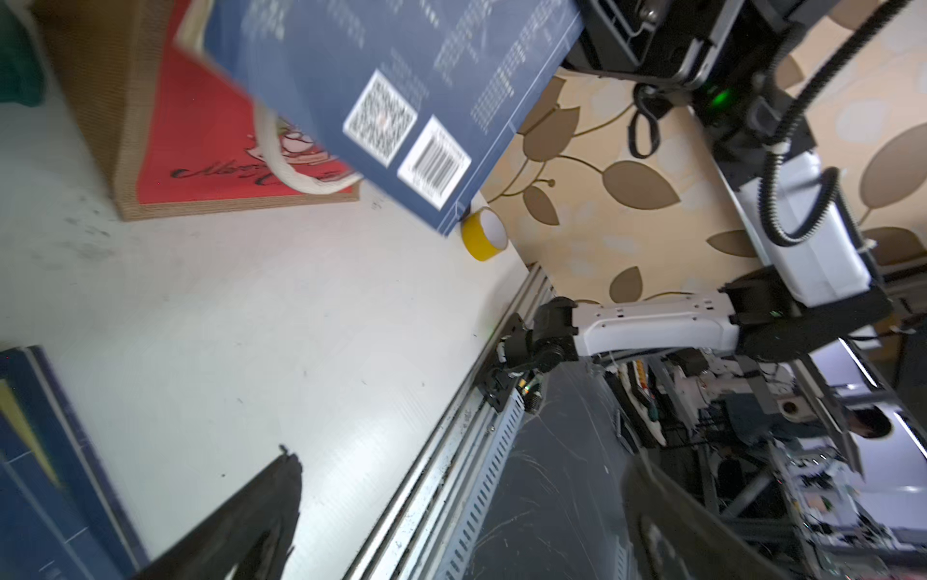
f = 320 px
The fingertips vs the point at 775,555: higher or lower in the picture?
higher
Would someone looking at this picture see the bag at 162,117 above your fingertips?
yes
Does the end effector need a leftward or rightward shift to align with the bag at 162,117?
left
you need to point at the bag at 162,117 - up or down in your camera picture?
up
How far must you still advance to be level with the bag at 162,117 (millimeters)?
185
